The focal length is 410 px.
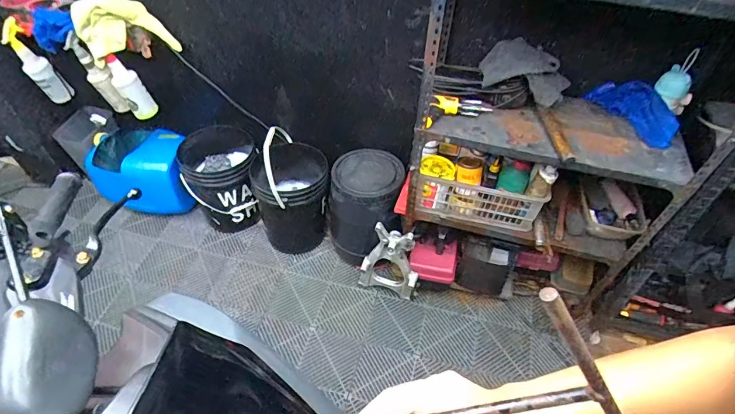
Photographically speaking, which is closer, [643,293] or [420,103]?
[420,103]

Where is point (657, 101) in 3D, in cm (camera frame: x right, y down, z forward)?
(79.5, -28.9, 111.8)

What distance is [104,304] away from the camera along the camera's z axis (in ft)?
4.99

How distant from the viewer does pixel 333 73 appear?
1394 millimetres

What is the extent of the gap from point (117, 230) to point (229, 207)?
0.54m

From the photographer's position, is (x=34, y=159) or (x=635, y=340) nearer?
(x=635, y=340)

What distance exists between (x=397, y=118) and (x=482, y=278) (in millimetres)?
679

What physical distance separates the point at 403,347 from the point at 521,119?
86.8cm

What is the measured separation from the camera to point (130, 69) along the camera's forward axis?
1395 millimetres

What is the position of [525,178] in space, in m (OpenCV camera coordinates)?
(0.457, -0.082, 1.181)

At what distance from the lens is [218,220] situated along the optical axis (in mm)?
1712

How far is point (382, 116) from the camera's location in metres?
1.45

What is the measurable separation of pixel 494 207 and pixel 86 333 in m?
1.08

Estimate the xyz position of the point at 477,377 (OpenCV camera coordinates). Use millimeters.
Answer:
(377, 583, 1398)

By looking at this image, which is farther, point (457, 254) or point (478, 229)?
point (457, 254)

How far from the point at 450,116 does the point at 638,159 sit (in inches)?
18.71

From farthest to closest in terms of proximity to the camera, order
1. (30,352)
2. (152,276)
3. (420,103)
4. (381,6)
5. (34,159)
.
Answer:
(34,159) → (152,276) → (381,6) → (420,103) → (30,352)

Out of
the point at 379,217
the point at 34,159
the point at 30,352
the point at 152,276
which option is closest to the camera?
the point at 30,352

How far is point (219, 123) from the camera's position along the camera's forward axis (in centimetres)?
164.5

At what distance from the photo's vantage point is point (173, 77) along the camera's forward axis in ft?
4.98

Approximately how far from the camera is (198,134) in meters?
1.69

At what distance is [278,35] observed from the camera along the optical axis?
135.9 centimetres

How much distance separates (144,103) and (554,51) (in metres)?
1.33
